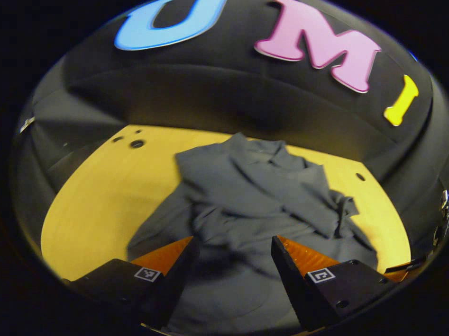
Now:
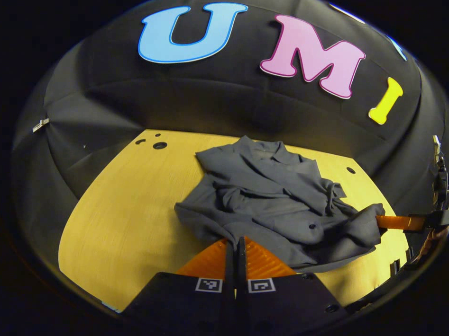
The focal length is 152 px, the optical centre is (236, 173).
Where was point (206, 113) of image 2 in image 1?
[192, 105]
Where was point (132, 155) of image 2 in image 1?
[105, 155]
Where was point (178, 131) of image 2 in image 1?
[162, 127]
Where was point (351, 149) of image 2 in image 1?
[360, 152]
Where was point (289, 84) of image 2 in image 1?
[294, 69]
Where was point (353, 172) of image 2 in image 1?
[363, 178]
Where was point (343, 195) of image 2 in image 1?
[355, 212]
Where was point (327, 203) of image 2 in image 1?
[337, 224]
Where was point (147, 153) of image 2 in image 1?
[122, 152]
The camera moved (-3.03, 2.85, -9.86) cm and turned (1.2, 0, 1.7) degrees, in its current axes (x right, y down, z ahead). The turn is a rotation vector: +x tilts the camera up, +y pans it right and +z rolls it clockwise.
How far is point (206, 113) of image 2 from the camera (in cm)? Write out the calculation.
In image 1: (192, 105)
Lens distortion: too large to triangulate
Depth ≈ 49.9 cm
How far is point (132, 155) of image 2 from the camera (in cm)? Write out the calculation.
In image 1: (105, 155)
Lens distortion: too large to triangulate
Depth ≈ 43.6 cm
